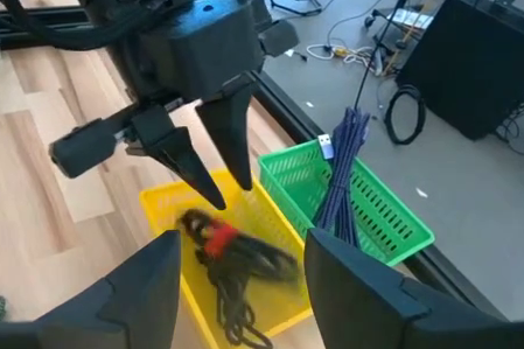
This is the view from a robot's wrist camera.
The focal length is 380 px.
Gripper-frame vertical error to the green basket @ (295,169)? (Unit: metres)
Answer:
0.084m down
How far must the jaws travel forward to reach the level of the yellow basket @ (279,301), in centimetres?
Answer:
around 18.0cm
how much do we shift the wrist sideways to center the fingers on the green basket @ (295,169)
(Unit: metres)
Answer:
0.085m right
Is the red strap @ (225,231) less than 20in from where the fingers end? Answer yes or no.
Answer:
yes
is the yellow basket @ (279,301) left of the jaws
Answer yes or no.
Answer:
no
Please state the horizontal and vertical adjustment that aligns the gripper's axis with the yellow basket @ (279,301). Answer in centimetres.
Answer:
5.0cm right / 16.4cm down
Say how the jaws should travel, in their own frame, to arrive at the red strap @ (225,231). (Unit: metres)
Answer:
0.002m right / 0.099m down / 0.190m forward
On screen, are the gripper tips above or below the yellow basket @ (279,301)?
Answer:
above
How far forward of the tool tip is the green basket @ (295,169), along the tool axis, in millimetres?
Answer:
around 307mm
